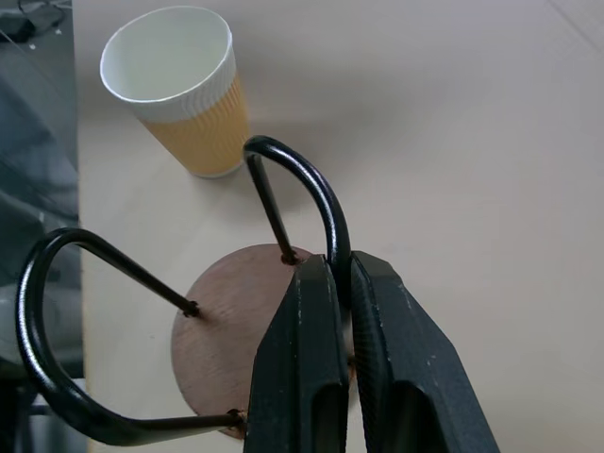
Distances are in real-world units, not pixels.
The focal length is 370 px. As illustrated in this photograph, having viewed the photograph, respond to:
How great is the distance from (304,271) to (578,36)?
33.0cm

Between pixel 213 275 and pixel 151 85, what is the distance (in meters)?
0.126

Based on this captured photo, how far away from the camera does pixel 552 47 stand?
0.279 metres

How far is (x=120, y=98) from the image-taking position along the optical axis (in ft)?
0.648

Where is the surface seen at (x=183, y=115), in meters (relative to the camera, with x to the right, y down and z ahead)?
(-0.063, -0.062, 0.207)

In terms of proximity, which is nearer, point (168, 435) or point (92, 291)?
point (168, 435)

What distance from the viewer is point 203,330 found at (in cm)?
20.1

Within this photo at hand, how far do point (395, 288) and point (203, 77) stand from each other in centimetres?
22.1

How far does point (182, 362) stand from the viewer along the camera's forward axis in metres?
0.195

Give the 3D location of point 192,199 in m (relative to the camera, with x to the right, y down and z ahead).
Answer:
(-0.073, -0.020, 0.260)

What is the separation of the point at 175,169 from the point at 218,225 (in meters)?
0.061

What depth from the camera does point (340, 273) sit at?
0.090 meters

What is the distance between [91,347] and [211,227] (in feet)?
0.332

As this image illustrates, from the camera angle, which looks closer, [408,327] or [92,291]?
[408,327]

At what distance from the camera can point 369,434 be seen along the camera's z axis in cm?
7.0

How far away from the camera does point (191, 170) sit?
10.19 inches

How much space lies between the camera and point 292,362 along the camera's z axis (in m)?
0.063

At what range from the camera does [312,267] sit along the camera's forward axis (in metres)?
0.085

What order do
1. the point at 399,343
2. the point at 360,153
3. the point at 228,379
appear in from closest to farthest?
the point at 399,343, the point at 228,379, the point at 360,153

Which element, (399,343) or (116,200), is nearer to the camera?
(399,343)

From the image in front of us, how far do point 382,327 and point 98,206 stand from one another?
0.257 meters

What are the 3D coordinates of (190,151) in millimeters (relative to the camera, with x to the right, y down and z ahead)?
(-67, -48, 234)

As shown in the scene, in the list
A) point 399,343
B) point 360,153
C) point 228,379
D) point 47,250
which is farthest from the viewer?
point 360,153
